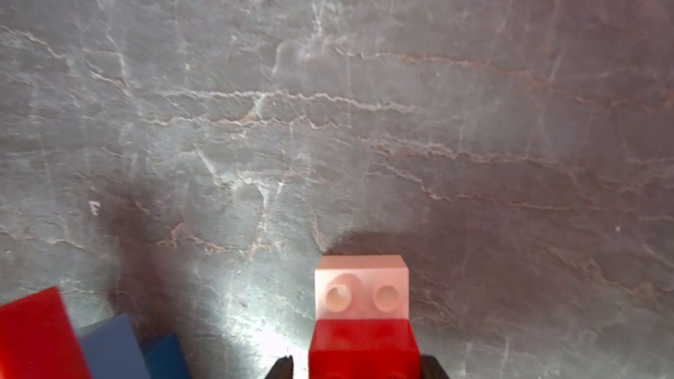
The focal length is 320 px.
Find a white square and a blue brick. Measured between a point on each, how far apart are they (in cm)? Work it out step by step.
White square: pixel (361, 284), depth ≈ 10.2 cm
Blue brick: pixel (165, 360), depth ≈ 12.2 cm
Difference across the image ≈ 8.2 cm
Depth difference = 12.2 - 10.2 = 2.0 cm
Distance = √(difference across the image² + depth difference²) = √(8.2² + 2.0²) = 8.4 cm
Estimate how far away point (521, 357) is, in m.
0.127
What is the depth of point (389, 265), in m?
0.106
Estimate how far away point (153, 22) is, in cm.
12.1
